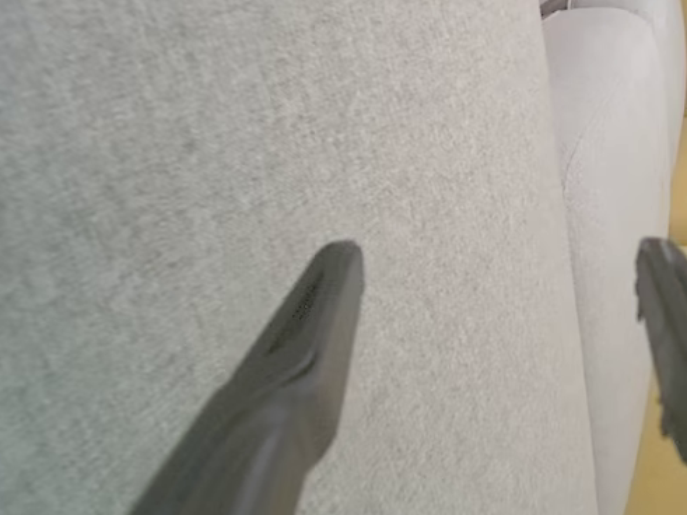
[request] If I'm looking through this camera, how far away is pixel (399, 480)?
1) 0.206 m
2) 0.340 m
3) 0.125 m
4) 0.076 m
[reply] 1)
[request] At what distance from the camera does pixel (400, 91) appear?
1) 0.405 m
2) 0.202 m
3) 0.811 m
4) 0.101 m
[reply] 2)
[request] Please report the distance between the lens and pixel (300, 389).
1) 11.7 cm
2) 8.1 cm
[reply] 2)
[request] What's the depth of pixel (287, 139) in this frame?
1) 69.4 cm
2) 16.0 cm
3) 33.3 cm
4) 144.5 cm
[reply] 2)
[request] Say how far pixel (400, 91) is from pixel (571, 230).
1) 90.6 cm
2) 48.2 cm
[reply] 2)
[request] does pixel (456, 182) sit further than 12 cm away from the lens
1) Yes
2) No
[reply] 1)
